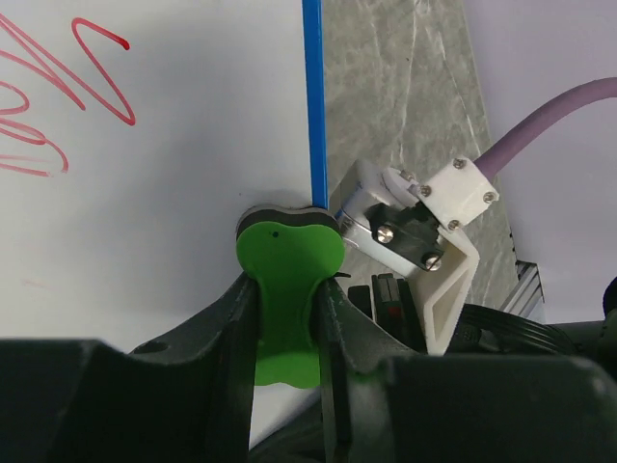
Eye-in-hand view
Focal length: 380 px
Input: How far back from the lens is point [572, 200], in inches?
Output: 21.5 inches
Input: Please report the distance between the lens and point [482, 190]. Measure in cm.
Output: 12.3 centimeters
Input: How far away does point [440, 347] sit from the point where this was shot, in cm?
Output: 14.4 centimeters
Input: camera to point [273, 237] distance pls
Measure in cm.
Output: 12.3 centimeters
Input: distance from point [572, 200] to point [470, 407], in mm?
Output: 639 millimeters
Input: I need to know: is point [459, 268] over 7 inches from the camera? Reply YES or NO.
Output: NO
